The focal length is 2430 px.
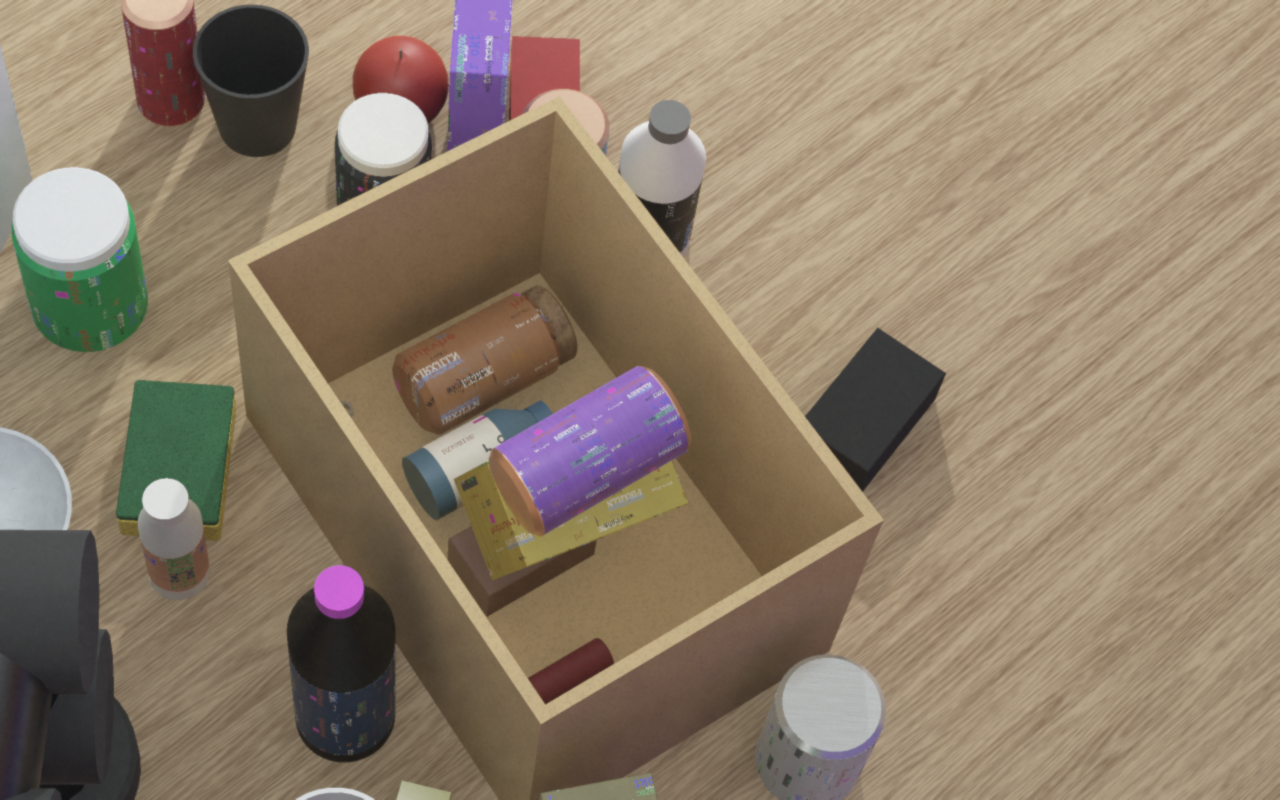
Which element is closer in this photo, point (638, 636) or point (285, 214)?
point (638, 636)

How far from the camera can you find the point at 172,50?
1815 mm

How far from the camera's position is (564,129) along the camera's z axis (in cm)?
167.9

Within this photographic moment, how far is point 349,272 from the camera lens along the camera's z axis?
1.69 meters

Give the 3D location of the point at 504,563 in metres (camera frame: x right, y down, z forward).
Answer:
(-0.092, 0.112, 1.658)

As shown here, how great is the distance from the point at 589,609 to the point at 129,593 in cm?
32.5

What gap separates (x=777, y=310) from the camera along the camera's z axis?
1873 millimetres

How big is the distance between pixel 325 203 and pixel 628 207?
33.5 cm

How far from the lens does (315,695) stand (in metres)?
1.57

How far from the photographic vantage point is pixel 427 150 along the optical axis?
5.905 ft

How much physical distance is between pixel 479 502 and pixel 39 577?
345mm

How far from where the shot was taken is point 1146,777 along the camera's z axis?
5.639ft

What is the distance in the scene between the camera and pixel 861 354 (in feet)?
5.94

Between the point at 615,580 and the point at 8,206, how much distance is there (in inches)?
21.16

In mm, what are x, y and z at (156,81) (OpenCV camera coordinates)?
(-367, -242, 1846)

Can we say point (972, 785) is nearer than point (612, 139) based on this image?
Yes
